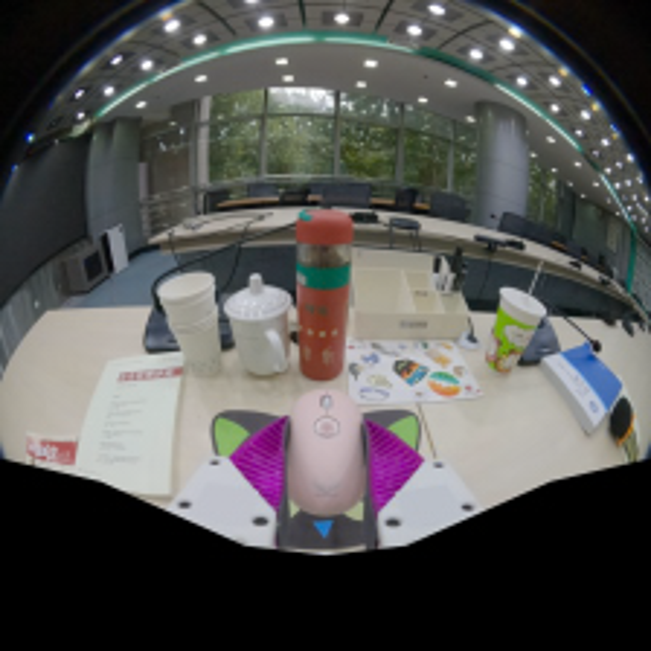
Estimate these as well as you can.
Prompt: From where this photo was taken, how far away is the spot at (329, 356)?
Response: Somewhere near 32.9 centimeters.

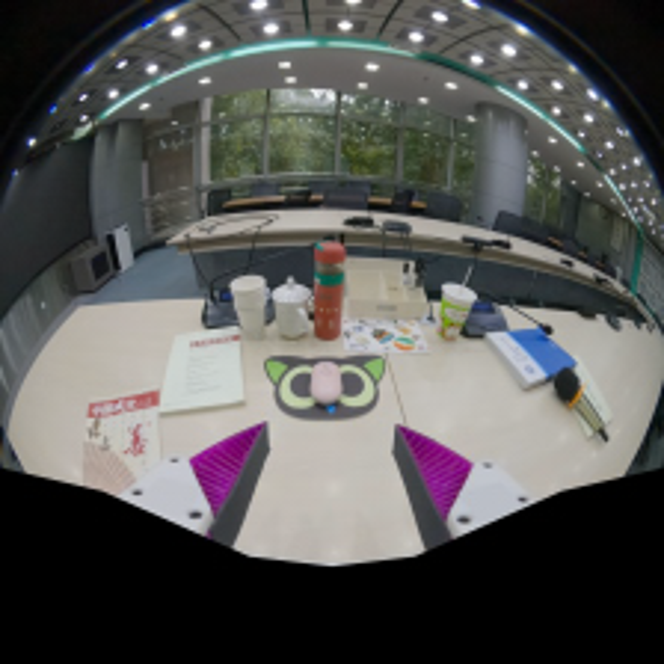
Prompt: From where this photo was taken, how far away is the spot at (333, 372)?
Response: Somewhere near 48.6 centimeters.

